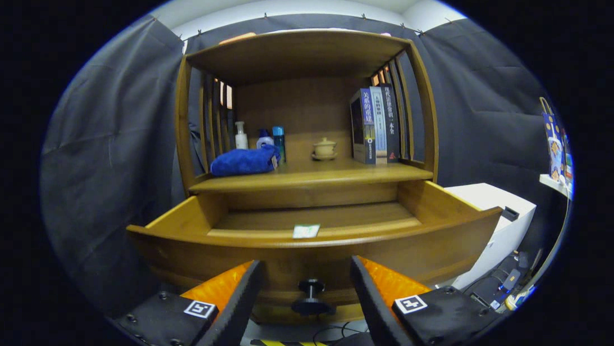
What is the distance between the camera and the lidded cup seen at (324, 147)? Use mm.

It's about 623 millimeters away.

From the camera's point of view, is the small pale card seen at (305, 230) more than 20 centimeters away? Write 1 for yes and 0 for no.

1

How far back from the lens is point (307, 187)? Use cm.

Roughly 35.8 centimeters.

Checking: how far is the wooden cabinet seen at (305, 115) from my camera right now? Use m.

I'd estimate 0.706 meters.

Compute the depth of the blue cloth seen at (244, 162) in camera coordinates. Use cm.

Roughly 47.2 centimeters from the viewpoint.

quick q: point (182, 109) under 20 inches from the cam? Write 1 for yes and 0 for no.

1

